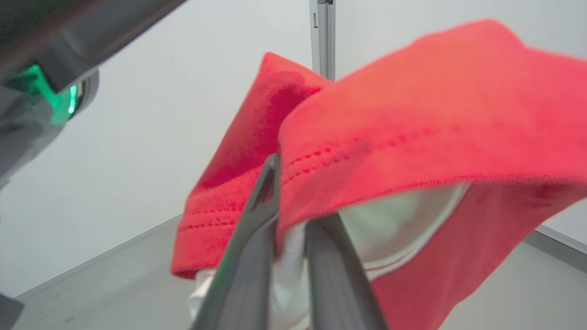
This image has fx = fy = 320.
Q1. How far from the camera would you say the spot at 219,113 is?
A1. Around 0.731 metres.

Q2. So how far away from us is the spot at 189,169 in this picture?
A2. Around 0.735 metres.

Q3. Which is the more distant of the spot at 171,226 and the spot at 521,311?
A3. The spot at 171,226.

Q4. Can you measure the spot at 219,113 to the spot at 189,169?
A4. Around 0.150 metres.

